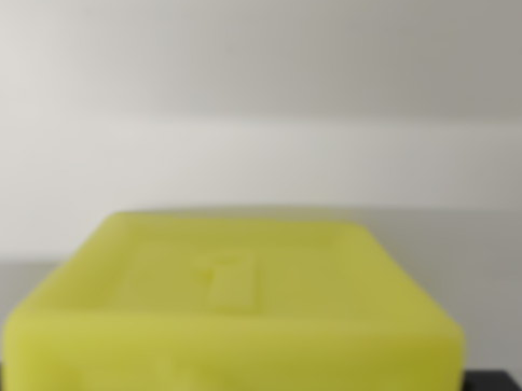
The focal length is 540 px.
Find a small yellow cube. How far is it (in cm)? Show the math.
Pixel: (201, 354)
Opposite edges: (4, 354), (462, 354)
Size in the image = 462 - 4 = 458 px
Real size ≈ 5.4 cm
Depth = focal length * real size / size in the image = 540 * 5.4 / 458 = 6.4 cm
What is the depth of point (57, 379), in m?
0.066
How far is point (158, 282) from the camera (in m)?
0.082
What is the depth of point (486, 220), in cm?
11.7
